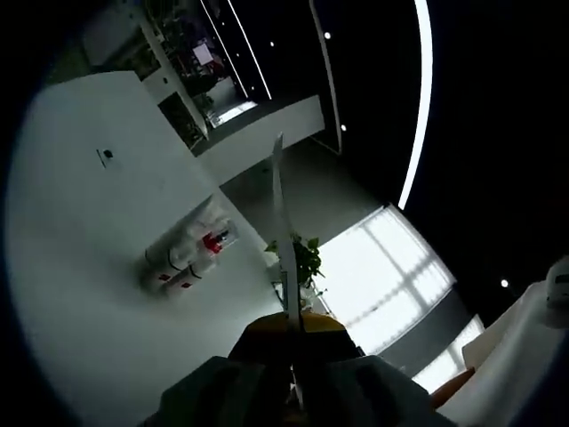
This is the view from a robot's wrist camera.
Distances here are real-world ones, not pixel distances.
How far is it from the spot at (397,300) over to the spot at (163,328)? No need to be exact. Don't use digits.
Two hundred sixty-three centimetres.
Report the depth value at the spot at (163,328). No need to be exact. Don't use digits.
Twenty centimetres.
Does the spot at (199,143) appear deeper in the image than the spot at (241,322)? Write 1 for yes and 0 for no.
1
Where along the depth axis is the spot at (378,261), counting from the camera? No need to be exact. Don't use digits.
Two hundred forty-three centimetres.
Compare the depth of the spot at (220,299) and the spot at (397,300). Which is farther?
The spot at (397,300).
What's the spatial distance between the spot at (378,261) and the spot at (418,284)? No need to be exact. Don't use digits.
Seventy-one centimetres.
